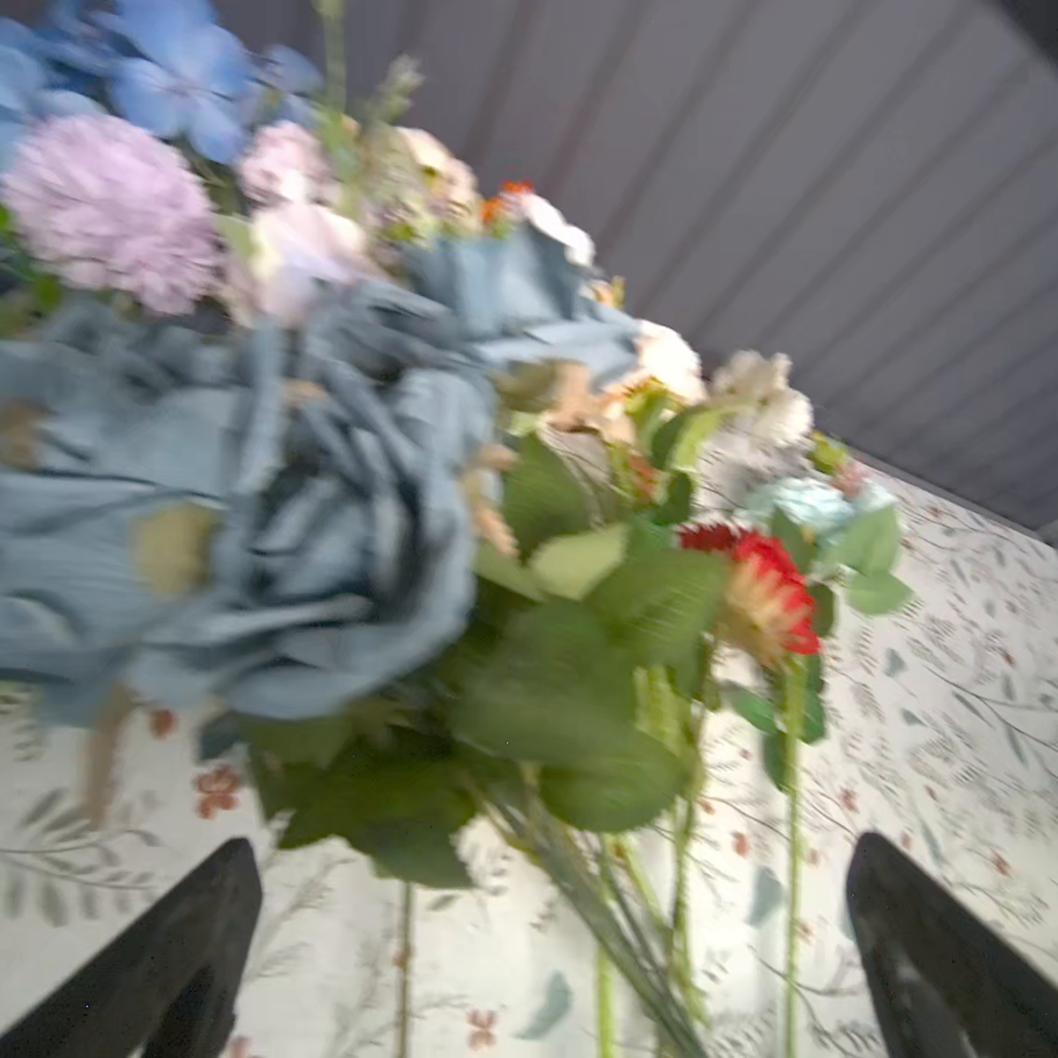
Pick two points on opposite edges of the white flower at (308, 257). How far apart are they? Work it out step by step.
Actual span ≈ 3.9 cm
Edges: (250, 277), (366, 239)
Apparent span = sqrt((366 - 250)^2 + (277 - 239)^2) = 122 px
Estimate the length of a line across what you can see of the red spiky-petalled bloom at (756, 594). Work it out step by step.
Actual span ≈ 7.8 cm
Edges: (725, 524), (783, 653)
Apparent span = sqrt((783 - 725)^2 + (653 - 524)^2) = 141 px
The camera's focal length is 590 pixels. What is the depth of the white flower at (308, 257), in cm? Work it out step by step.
Depth = focal length * actual span / apparent span = 590 * 3.9 / 122 = 18.9 cm
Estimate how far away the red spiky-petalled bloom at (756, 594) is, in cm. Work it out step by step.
Depth = focal length * actual span / apparent span = 590 * 7.8 / 141 = 32.6 cm
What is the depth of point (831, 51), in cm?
35.7
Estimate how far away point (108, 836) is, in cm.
20.0
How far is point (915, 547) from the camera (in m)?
0.55
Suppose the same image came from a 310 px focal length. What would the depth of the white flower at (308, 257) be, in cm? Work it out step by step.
Depth = focal length * actual span / apparent span = 310 * 3.9 / 122 = 9.9 cm
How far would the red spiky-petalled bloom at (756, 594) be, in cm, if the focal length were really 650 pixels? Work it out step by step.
Depth = focal length * actual span / apparent span = 650 * 7.8 / 141 = 36.0 cm
